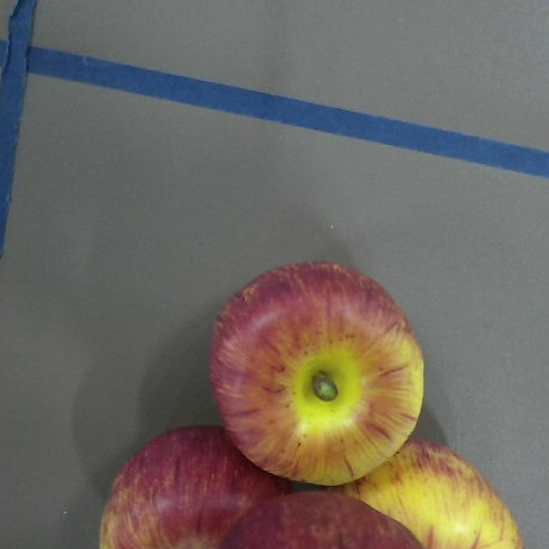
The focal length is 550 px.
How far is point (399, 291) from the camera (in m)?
0.22
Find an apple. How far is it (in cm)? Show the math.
Location: (316, 359)
Opposite edges: (317, 262), (317, 483)
Span in pixels = 483 − 262 = 221 px
Physical span ≈ 6.8 cm
Depth = focal length × physical span ÷ span in pixels = 550 × 6.8 ÷ 221 = 16.9 cm
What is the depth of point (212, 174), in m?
0.21
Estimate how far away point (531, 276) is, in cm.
21.9
